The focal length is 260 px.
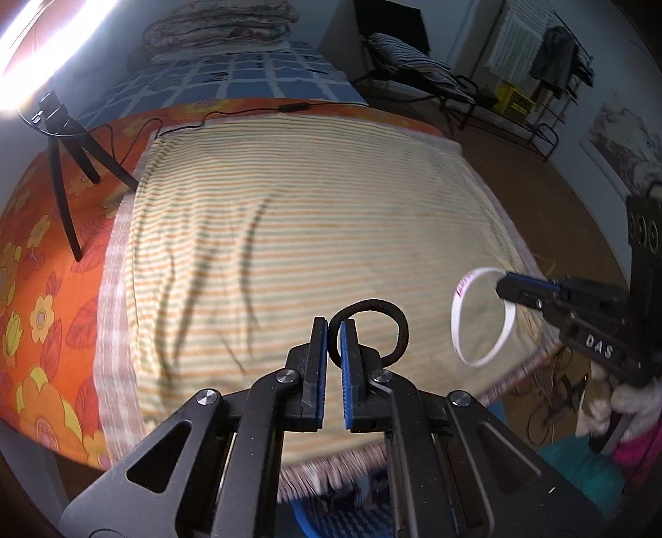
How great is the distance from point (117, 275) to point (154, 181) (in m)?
0.14

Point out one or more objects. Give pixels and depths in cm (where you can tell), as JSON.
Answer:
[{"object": "black tripod", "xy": [57, 175]}, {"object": "striped blanket", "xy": [290, 232], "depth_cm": 27.1}, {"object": "black hair band", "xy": [398, 318]}, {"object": "orange flowered sheet", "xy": [37, 290]}, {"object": "blue basket", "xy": [331, 517]}]

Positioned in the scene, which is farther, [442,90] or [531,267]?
[442,90]

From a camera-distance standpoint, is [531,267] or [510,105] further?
[510,105]

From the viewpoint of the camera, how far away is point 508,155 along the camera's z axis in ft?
5.00

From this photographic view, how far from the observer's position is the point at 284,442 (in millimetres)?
164

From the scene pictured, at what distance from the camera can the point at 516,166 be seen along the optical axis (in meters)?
1.45

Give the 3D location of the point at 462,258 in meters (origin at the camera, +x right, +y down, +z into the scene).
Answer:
(0.177, -0.004, 0.312)

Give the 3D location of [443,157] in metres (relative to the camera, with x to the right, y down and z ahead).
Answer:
(0.232, -0.217, 0.464)

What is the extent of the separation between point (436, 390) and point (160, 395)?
24.5 centimetres

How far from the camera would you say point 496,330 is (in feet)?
0.87

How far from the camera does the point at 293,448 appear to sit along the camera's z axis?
0.532ft

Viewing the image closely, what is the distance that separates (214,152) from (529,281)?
39.6 centimetres

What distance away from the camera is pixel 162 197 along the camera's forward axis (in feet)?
0.85

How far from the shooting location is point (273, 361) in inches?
7.78

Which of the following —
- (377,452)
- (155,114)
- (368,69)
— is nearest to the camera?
(377,452)

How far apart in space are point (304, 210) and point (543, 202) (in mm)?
1836

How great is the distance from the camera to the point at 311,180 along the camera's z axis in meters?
0.32
